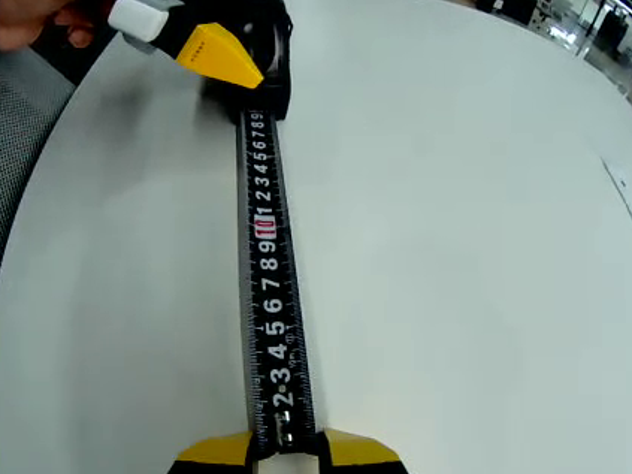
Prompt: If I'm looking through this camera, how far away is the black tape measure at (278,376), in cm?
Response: 12.4

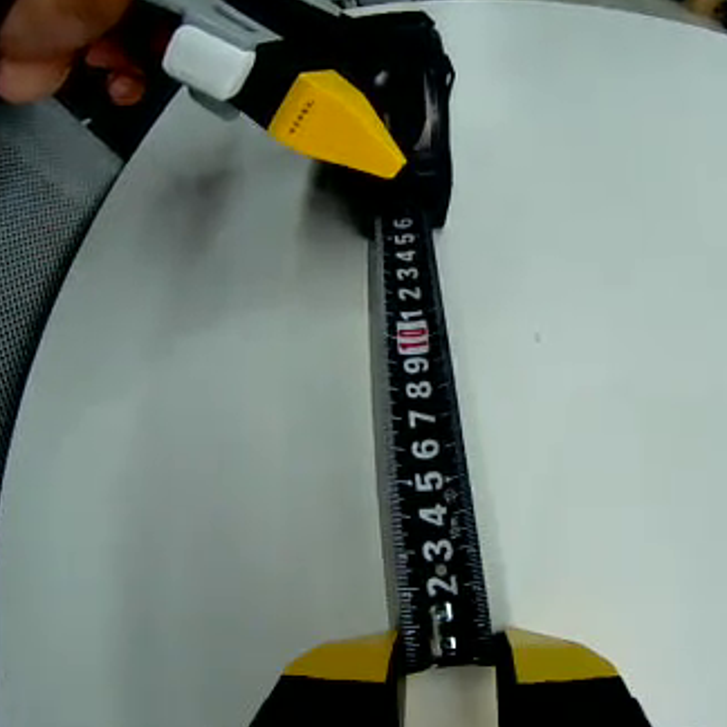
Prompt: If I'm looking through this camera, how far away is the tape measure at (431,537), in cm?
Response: 12.9

